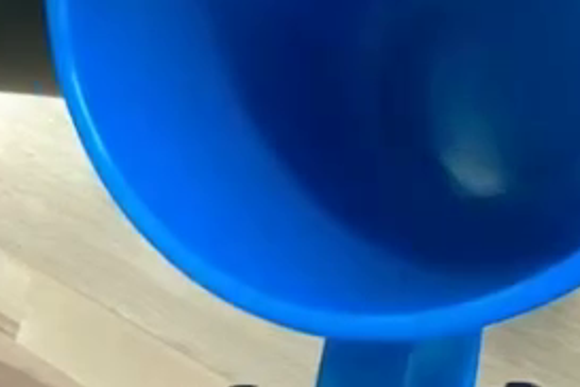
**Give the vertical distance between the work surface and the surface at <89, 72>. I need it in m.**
0.090 m

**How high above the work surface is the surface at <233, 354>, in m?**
0.000 m

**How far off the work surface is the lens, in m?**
0.162 m

